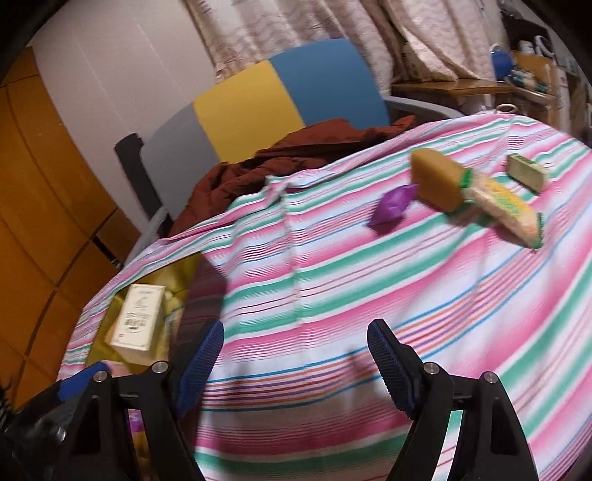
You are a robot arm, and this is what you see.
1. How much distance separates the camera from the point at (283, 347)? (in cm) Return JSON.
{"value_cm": 18}
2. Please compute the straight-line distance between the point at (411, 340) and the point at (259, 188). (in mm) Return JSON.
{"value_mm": 468}
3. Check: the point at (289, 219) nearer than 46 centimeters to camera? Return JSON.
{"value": true}
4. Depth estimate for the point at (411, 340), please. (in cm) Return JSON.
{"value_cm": 14}
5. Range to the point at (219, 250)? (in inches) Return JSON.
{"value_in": 14}
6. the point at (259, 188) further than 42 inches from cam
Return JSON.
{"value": false}
